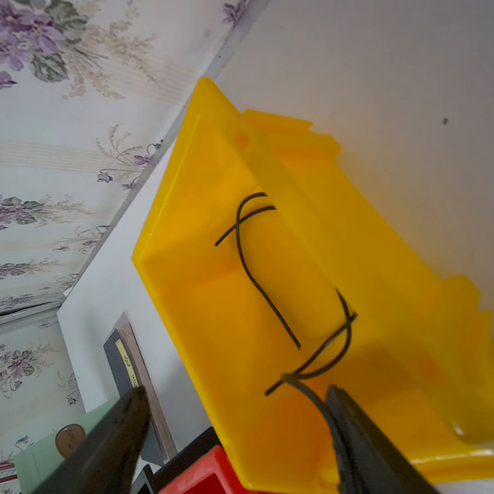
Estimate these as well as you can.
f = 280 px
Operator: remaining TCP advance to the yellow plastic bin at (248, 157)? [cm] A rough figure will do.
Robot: Estimated 4cm.
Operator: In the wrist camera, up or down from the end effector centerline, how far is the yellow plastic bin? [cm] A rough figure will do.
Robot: About 7cm up.
